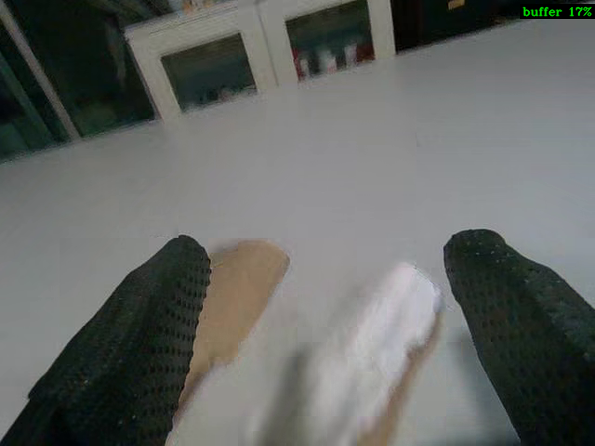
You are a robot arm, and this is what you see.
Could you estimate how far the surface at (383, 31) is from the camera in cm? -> 99.7
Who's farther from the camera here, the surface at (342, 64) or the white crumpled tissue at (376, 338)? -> surface at (342, 64)
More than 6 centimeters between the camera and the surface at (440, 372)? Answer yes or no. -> Yes.
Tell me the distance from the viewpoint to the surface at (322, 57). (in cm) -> 105.8
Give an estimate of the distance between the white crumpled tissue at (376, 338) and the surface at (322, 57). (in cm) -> 104.2
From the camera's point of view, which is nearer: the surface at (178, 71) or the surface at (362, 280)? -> surface at (362, 280)
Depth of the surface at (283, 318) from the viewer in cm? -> 19.8
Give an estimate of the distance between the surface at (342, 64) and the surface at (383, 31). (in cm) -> 13.9
